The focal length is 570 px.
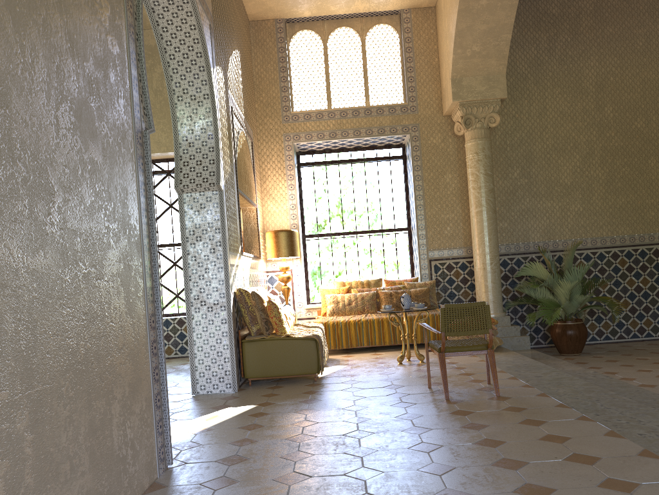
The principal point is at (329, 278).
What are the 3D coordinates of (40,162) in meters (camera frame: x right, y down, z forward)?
(-1.69, -0.68, 3.34)

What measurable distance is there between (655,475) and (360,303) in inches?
350

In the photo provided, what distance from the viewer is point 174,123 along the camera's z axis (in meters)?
8.69

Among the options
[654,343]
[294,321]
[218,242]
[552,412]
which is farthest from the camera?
[654,343]

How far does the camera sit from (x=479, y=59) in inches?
485

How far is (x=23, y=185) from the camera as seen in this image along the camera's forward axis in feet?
10.3

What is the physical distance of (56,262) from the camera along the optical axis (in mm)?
3443

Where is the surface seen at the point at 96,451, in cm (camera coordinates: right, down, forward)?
(-156, 115, 381)

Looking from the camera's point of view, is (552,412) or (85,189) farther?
(552,412)

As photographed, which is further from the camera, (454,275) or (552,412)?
(454,275)

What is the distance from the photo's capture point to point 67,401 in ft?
11.3

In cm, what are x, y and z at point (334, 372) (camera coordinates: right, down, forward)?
(10, 163, 1001)

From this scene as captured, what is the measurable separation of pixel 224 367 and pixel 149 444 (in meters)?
3.90

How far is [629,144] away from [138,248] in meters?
12.8

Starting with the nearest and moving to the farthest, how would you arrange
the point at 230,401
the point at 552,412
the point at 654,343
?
1. the point at 552,412
2. the point at 230,401
3. the point at 654,343

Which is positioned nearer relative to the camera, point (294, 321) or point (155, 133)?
point (294, 321)

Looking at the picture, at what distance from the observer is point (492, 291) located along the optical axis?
12735 millimetres

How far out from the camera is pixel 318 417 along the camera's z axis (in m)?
6.77

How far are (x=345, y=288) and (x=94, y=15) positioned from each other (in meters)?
9.50

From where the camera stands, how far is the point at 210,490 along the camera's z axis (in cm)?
456

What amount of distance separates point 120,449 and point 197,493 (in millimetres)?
733

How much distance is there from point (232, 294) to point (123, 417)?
477 centimetres

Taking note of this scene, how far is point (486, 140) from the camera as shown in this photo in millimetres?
12740
